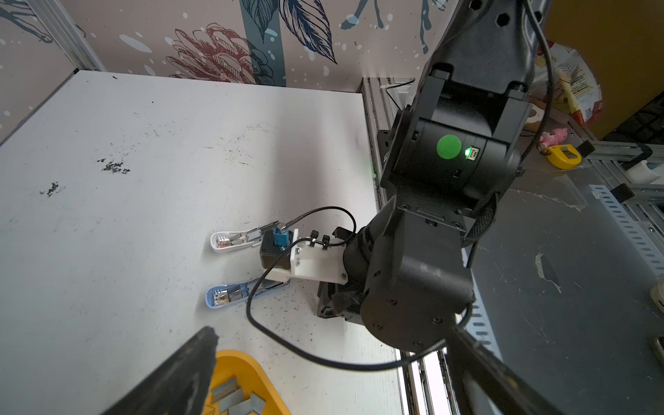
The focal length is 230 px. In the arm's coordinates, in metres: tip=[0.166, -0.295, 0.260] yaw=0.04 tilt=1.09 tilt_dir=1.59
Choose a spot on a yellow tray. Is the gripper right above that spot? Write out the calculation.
Yellow tray: pixel (236, 365)
Going straight down, the gripper lands at: (318, 367)
Error right in the image: about -0.091 m
Error up in the image: about 0.001 m
Image right, in the arm's axes = (cos(yaw), sin(yaw)) = (cos(0.04), sin(0.04)) = (0.999, 0.040)
Image up, in the arm's axes = (-sin(yaw), cos(yaw)) = (-0.040, 0.999)
Move = error right * image right + error up * image up = -0.091 * (0.999, 0.040) + 0.001 * (-0.040, 0.999) = (-0.091, -0.003) m
Goal = tip + move = (0.166, -0.295) + (-0.091, -0.003) = (0.075, -0.298) m
Distance to move = sqrt((-0.091)^2 + (-0.003)^2) = 0.091 m
Lined up (within 0.02 m)? 0.091 >= 0.02, so no
